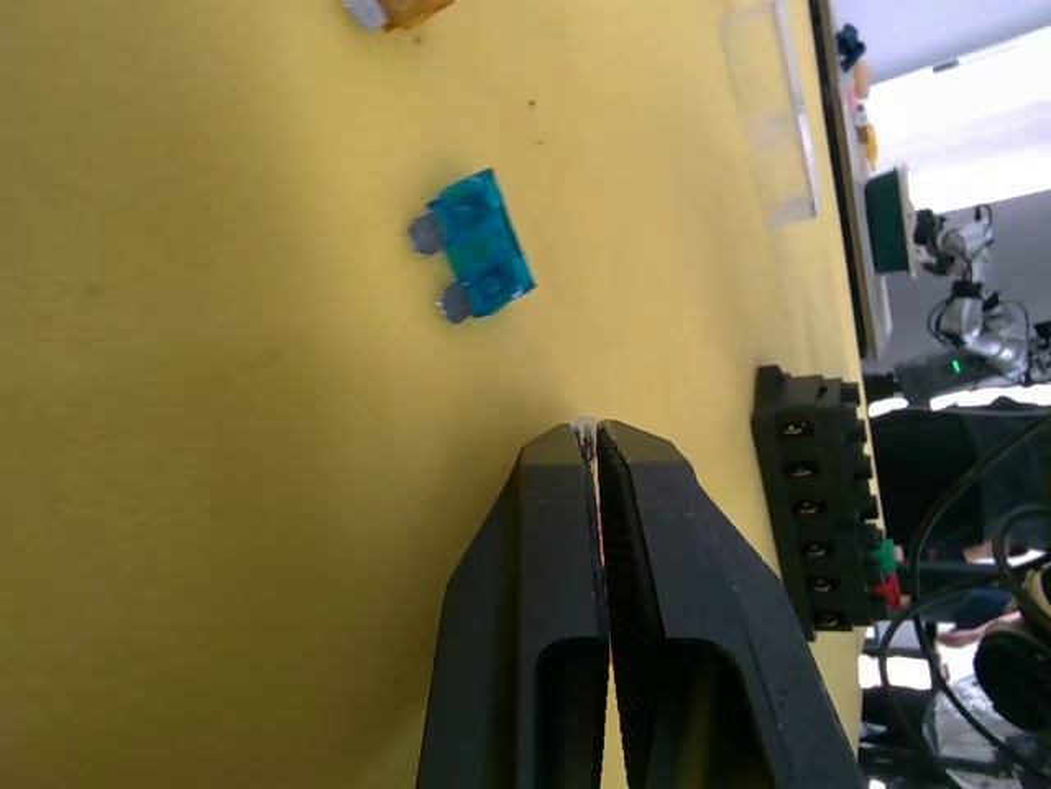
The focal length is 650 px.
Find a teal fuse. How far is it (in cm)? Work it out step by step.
Pixel: (465, 222)
Endpoints: (445, 189), (496, 311)
Size in pixels = √((496 - 445)² + (311 - 189)²) = 132 px
True size ≈ 1.8 cm
Distance from the camera = focal length × true size / size in pixels = 650 × 1.8 / 132 = 8.9 cm
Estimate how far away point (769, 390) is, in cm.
23.2
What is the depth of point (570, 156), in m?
0.126
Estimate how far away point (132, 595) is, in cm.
5.4
